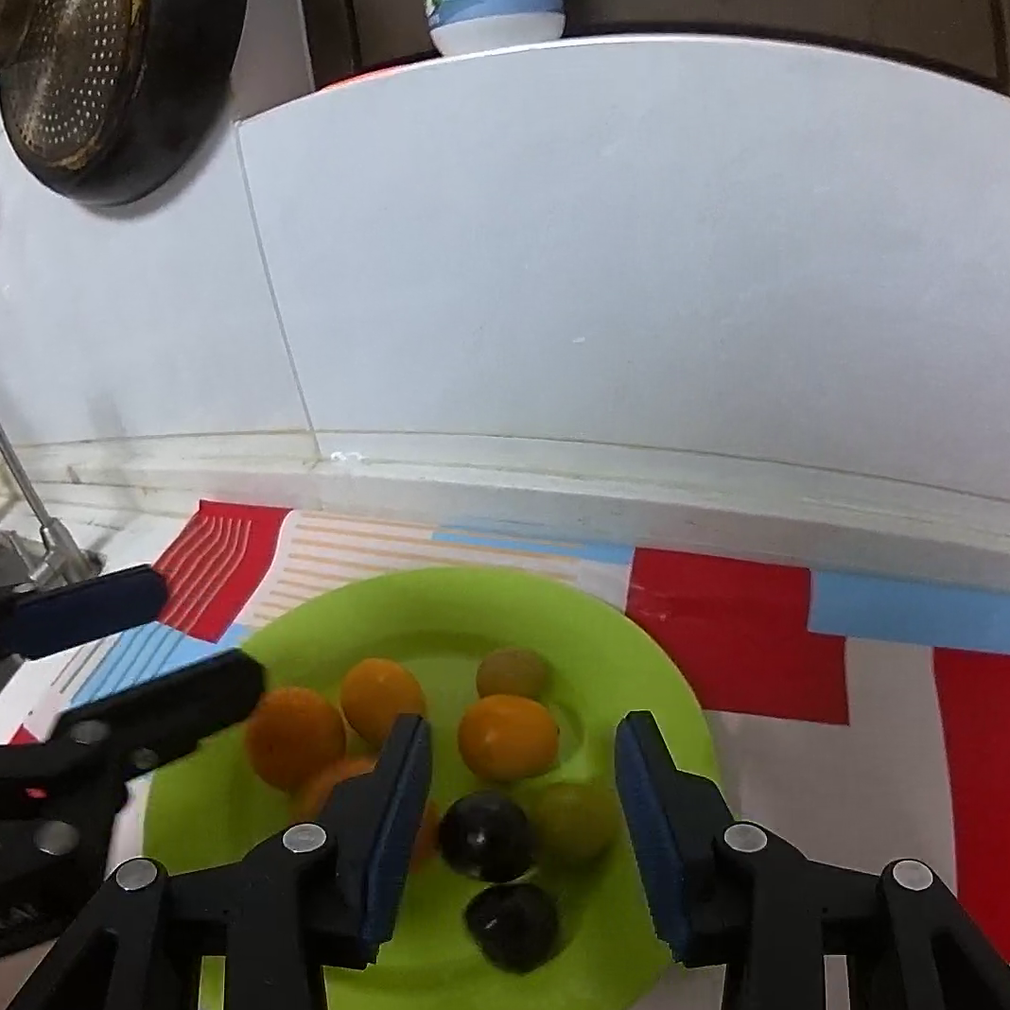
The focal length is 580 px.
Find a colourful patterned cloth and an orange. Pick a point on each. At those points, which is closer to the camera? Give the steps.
Colourful patterned cloth: at (874, 682), depth ≈ 21.8 cm
Orange: at (506, 738), depth ≈ 19.2 cm
Comparison: 19.2 < 21.8
Answer: orange
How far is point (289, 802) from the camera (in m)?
0.200
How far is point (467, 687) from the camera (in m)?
0.236
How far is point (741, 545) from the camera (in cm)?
25.9
